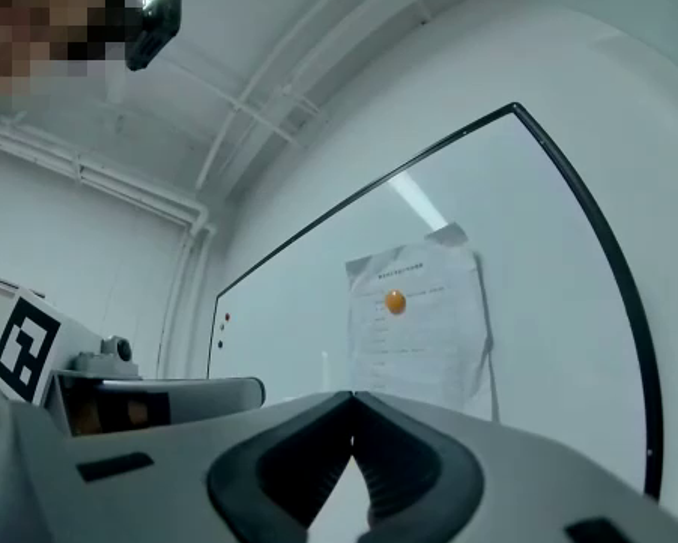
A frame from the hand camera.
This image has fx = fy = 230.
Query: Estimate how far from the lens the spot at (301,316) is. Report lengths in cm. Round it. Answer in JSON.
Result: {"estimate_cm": 48}
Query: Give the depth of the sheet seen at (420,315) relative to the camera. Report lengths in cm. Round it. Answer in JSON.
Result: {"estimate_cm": 29}
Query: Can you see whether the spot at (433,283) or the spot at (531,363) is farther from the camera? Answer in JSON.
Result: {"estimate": "spot at (433,283)"}
